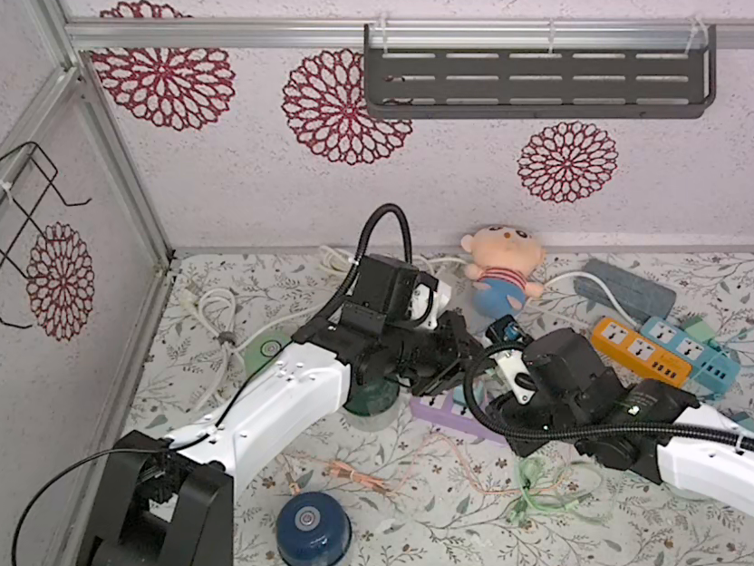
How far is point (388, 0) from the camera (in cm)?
92.6
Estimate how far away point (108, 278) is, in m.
1.105
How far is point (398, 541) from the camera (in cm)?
90.2
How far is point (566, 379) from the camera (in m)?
0.635
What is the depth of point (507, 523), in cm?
89.7
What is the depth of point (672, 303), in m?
1.144
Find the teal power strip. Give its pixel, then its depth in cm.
(715, 368), 104.2 cm
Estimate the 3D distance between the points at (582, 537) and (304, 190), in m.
0.728
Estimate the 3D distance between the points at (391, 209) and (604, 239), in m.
0.627
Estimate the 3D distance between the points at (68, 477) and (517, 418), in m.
0.436
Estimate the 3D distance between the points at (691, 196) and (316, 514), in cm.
84.0
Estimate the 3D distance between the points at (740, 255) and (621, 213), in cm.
23.7
